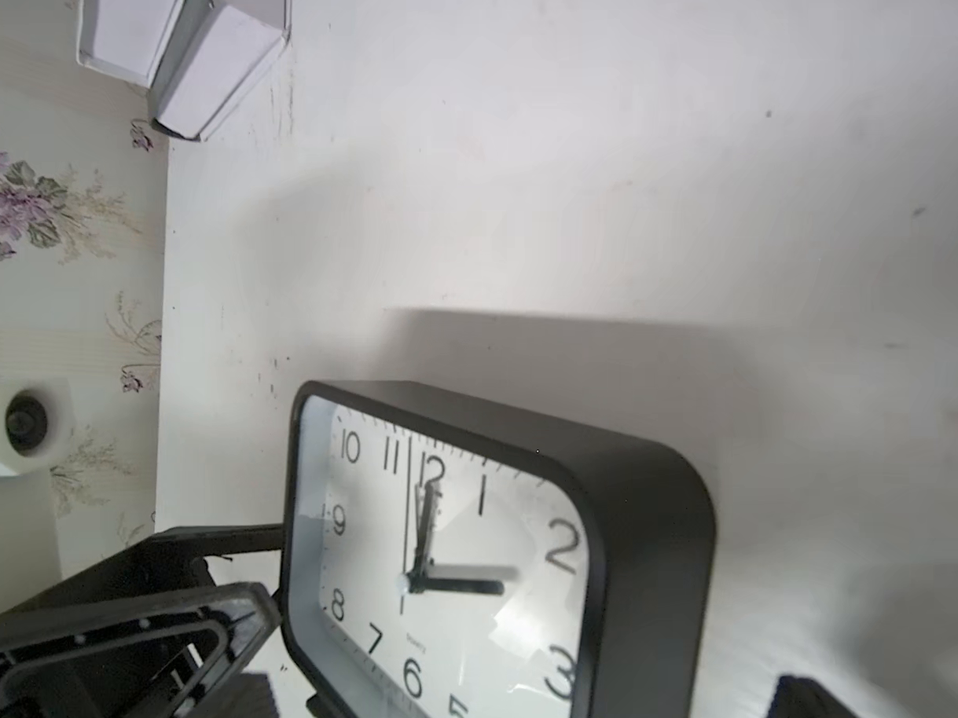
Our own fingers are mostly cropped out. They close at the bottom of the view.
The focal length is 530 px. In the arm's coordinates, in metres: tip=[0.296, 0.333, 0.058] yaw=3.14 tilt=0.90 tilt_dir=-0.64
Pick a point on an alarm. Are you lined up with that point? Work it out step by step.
Alarm: pixel (504, 538)
Spot straight below the gripper: (556, 682)
Offset right in the picture ≈ -0.026 m
Offset up in the picture ≈ 0.021 m
Picture right, in the arm's axes = (cos(yaw), sin(yaw)) = (cos(3.14), sin(3.14)) = (-1.000, 0.002)
Picture up, in the arm's axes = (-sin(yaw), cos(yaw)) = (-0.002, -1.000)
Move = offset right × picture right + offset up × picture up = -0.026 × (-1.000, 0.002) + 0.021 × (-0.002, -1.000) = (0.026, -0.021) m
New position = tip + move = (0.296, 0.333) + (0.026, -0.021) = (0.322, 0.312) m
Length of the move = √(0.026² + (-0.021)²) = 0.033 m
Lined up (within 0.02 m)? 0.033 ≥ 0.02, so no
